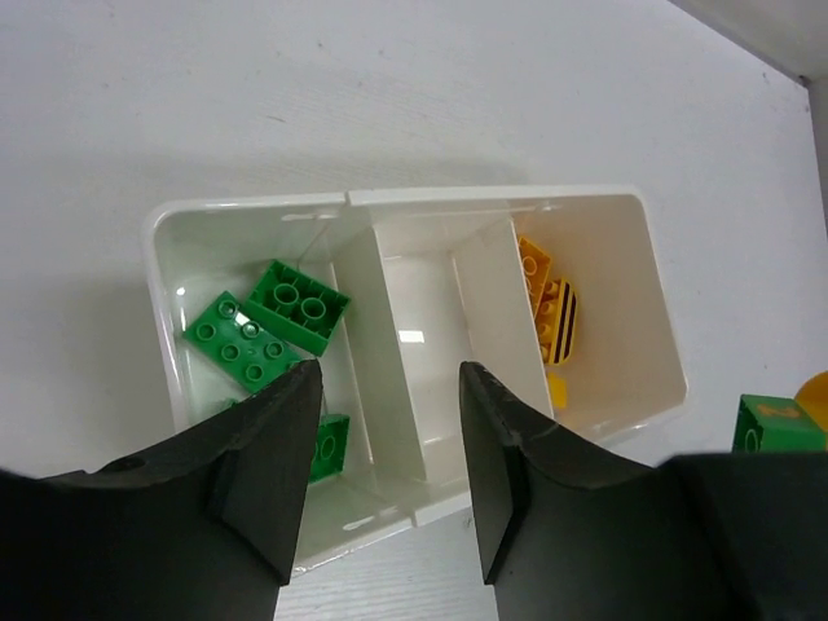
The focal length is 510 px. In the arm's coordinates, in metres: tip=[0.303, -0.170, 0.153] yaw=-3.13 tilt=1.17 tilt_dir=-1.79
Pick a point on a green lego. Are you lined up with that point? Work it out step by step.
Green lego: pixel (300, 309)
Going straight down, the gripper lands at: (279, 399)
Gap right in the picture ≈ 0.002 m
Gap up in the picture ≈ 0.044 m
Picture right, in the arm's axes = (cos(yaw), sin(yaw)) = (cos(-3.13), sin(-3.13)) = (-1.000, -0.012)
Picture up, in the arm's axes = (-sin(yaw), cos(yaw)) = (0.012, -1.000)
Move = gap right · picture right + gap up · picture up = 0.002 · (-1.000, -0.012) + 0.044 · (0.012, -1.000) = (-0.001, -0.044) m
New position = tip + move = (0.303, -0.170) + (-0.001, -0.044) = (0.302, -0.214) m
Distance to move = √((-0.001)² + (-0.044)²) = 0.044 m
Lined up (within 0.02 m)? 0.044 ≥ 0.02, so no
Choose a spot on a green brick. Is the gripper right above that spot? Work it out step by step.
Green brick: pixel (771, 423)
Going straight down, the gripper lands at: (279, 399)
Gap right in the picture ≈ 0.144 m
Gap up in the picture ≈ -0.016 m
Picture right, in the arm's axes = (cos(yaw), sin(yaw)) = (cos(-3.13), sin(-3.13)) = (-1.000, -0.012)
Picture up, in the arm's axes = (-sin(yaw), cos(yaw)) = (0.012, -1.000)
Move = gap right · picture right + gap up · picture up = 0.144 · (-1.000, -0.012) + (-0.016) · (0.012, -1.000) = (-0.144, 0.014) m
New position = tip + move = (0.303, -0.170) + (-0.144, 0.014) = (0.159, -0.156) m
Distance to move = √((-0.144)² + 0.014²) = 0.145 m
Lined up (within 0.02 m)? 0.145 ≥ 0.02, so no
